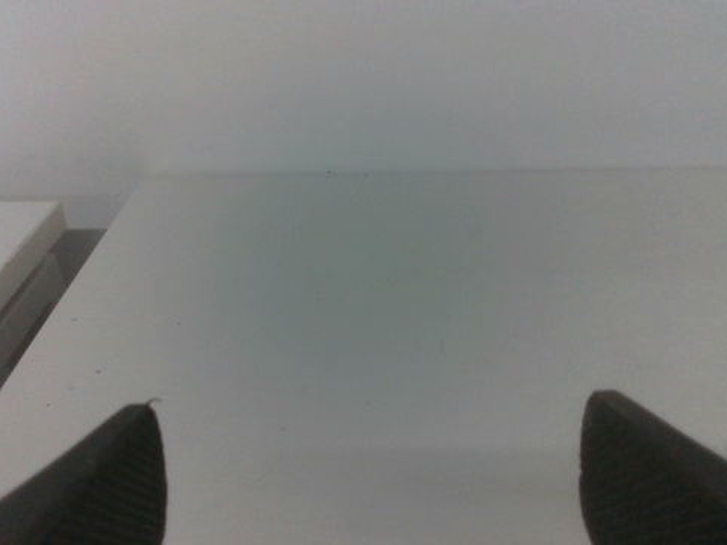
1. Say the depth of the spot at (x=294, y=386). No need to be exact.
38 cm from the camera.
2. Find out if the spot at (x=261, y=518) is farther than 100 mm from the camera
yes
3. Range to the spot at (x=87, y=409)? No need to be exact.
About 37 cm from the camera.
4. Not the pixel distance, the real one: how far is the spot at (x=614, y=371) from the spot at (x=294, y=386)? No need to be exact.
Just about 18 cm.
